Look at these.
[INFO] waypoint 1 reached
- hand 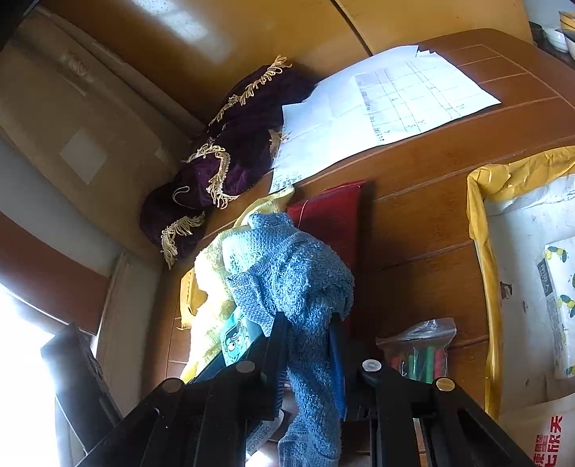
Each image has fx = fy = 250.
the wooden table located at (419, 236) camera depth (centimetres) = 16
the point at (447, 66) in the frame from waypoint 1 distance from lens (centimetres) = 23
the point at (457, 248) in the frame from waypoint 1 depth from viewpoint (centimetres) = 14
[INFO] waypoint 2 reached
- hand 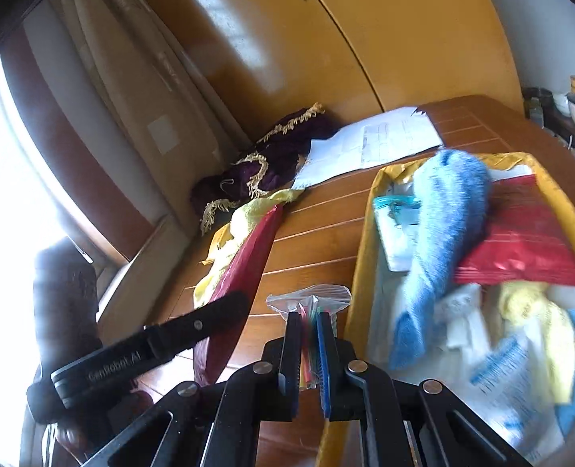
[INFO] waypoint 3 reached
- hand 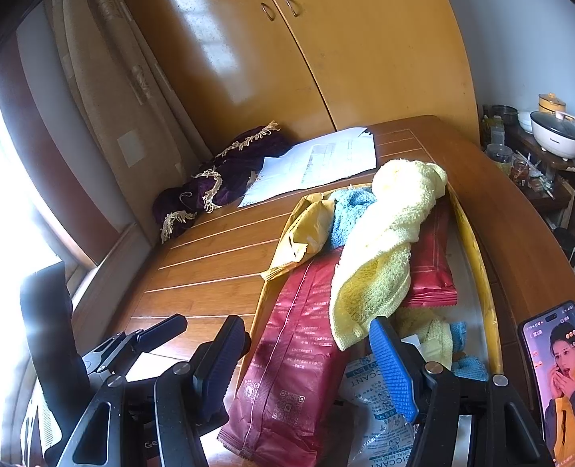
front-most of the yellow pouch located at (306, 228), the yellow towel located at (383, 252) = yellow towel
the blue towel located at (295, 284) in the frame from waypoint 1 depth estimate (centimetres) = 11
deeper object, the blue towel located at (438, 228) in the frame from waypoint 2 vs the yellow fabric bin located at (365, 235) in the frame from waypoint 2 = yellow fabric bin
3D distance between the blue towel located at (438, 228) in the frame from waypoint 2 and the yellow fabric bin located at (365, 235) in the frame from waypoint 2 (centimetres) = 8
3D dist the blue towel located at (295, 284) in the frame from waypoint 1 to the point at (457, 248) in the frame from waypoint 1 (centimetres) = 11
